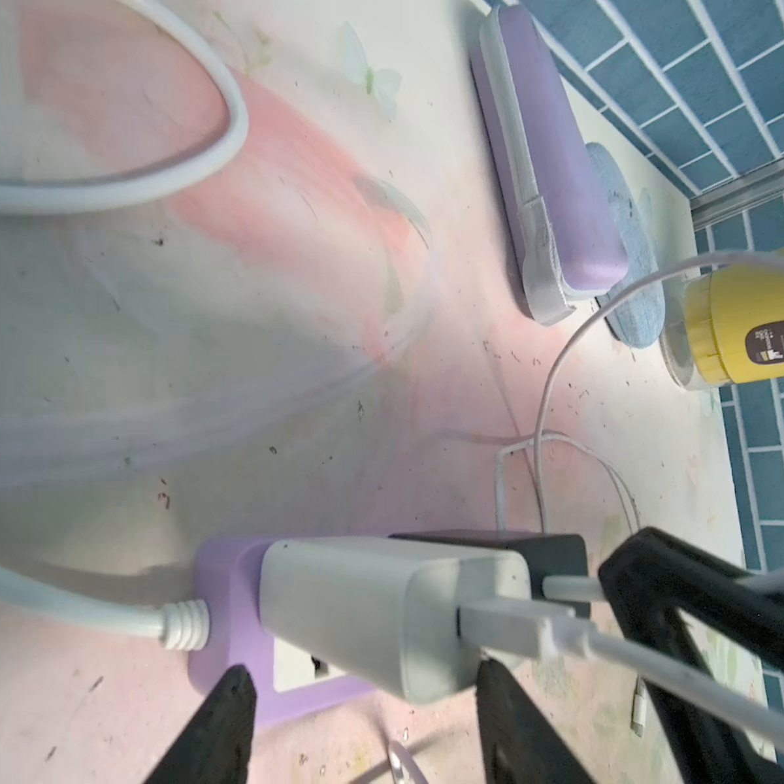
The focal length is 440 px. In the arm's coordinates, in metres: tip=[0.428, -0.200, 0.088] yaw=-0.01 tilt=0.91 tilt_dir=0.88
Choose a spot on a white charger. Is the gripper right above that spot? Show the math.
White charger: pixel (389, 610)
Where the gripper would land: (364, 668)
Error right in the image ≈ -0.001 m
Error up in the image ≈ 0.012 m
Image right, in the arm's axes = (cos(yaw), sin(yaw)) = (cos(-0.01), sin(-0.01)) = (1.000, -0.010)
Image up, in the arm's axes = (-sin(yaw), cos(yaw)) = (0.010, 1.000)
Move = error right * image right + error up * image up = -0.001 * (1.000, -0.010) + 0.012 * (0.010, 1.000) = (-0.001, 0.012) m
New position = tip + move = (0.428, -0.200) + (-0.001, 0.012) = (0.427, -0.188) m
Length of the move = sqrt((-0.001)^2 + 0.012^2) = 0.012 m
Lined up (within 0.02 m)? 0.012 < 0.02, so yes
